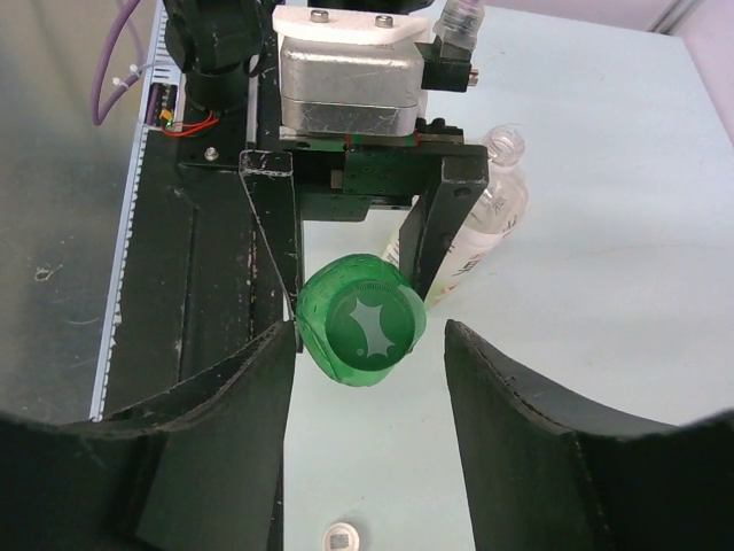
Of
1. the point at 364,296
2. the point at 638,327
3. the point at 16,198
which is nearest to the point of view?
the point at 364,296

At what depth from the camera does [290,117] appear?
13.6 cm

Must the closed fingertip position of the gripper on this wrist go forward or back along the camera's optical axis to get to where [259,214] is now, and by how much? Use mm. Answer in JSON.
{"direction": "forward", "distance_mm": 55}

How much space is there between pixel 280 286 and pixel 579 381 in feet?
1.105

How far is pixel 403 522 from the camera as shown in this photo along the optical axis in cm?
39.6

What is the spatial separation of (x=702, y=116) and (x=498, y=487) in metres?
0.864

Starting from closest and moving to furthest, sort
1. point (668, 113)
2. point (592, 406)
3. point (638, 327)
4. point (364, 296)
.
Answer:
point (592, 406) < point (364, 296) < point (638, 327) < point (668, 113)

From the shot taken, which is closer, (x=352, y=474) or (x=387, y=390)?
(x=352, y=474)

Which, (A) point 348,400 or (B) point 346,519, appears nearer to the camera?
(B) point 346,519

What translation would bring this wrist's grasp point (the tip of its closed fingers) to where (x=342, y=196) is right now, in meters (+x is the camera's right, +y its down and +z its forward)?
(-0.015, -0.060, 0.090)

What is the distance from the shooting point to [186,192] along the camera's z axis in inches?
18.69

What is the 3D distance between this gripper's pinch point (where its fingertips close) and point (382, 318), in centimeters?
0.7

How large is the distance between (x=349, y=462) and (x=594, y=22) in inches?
33.13

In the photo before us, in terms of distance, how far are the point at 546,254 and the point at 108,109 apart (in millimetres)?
529

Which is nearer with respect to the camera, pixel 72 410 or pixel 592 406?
pixel 592 406

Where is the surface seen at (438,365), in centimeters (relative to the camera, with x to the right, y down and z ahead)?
(6.8, 8.9, 45.9)

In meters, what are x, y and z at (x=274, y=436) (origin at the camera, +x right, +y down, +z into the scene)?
(-0.025, 0.040, 0.113)

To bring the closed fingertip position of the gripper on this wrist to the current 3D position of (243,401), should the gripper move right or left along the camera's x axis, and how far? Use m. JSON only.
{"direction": "left", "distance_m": 0.024}

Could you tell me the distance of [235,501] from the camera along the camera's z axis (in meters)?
0.082

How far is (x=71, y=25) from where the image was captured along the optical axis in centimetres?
53.3

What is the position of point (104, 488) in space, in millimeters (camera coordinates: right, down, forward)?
(-29, 23, 48)

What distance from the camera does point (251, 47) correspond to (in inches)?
17.12

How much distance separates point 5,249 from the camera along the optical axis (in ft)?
1.361

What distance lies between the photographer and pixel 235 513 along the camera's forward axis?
0.082 meters

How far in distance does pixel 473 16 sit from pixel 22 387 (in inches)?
17.36

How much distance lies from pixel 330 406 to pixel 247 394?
34.7 cm

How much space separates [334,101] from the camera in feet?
0.439
